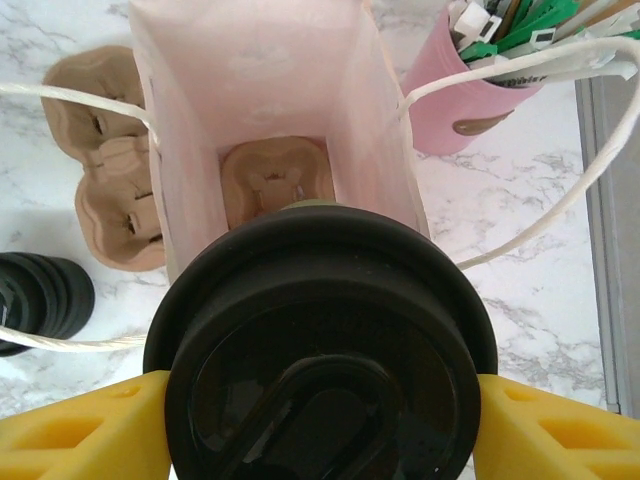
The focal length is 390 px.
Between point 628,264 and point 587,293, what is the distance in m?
0.071

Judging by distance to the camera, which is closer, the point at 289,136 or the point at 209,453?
the point at 209,453

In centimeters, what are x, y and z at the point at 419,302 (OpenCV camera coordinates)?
(2.0, 1.2, 7.8)

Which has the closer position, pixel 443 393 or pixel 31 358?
pixel 443 393

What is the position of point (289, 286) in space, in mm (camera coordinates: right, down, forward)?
(-6, 8, 75)

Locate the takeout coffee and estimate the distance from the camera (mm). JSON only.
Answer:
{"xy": [320, 331], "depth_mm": 79}

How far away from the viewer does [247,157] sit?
1.248 ft

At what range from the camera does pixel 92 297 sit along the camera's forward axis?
405 millimetres

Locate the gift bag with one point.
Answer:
(249, 70)

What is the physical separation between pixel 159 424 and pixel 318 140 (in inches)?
13.47

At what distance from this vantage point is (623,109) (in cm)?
48.9

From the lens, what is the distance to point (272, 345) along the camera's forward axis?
0.262 ft

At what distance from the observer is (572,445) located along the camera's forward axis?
7.1 centimetres

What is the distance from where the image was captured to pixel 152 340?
0.093 m

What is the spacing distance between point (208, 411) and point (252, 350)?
0.057 feet

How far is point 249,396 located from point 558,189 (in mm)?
488

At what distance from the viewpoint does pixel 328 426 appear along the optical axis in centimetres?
8.2

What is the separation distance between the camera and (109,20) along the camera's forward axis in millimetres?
444

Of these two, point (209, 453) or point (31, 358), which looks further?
point (31, 358)
